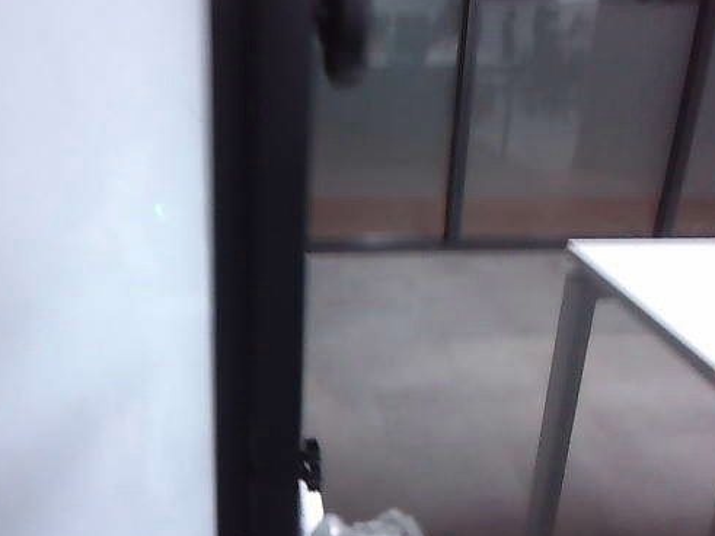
For the log: distance between the spot at (22, 401) and the white table at (705, 313), in feet? No need to be exact. Tell me briefly.
Answer:
Approximately 3 feet.
For the log: distance between the spot at (358, 408) and the spot at (506, 276), in feet? No need to be exact. Tell me briefly.
Answer:
Approximately 4 feet.
For the log: distance between the spot at (35, 519) and the spot at (706, 203), in feet? No need to be exact. Tell me briefly.
Answer:
Approximately 11 feet.
